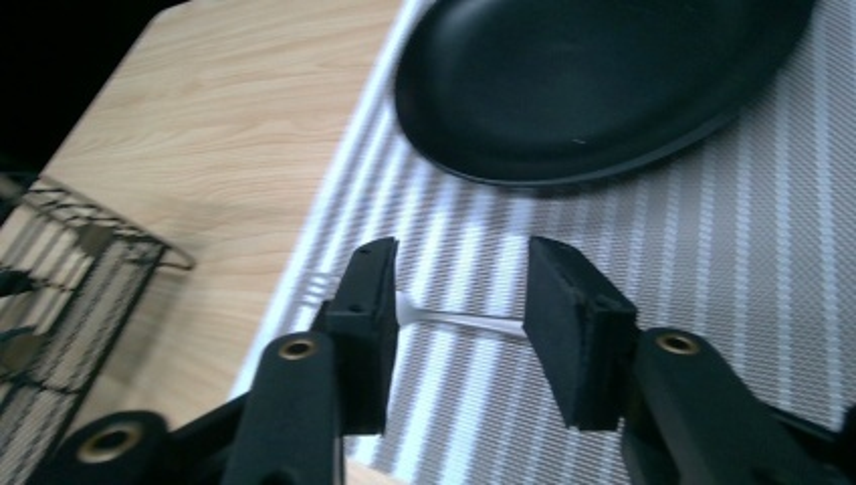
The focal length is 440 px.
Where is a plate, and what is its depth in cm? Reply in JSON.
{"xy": [594, 83], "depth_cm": 22.8}
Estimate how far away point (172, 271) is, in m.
0.331
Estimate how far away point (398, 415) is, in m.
0.203
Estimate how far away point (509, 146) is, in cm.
23.1
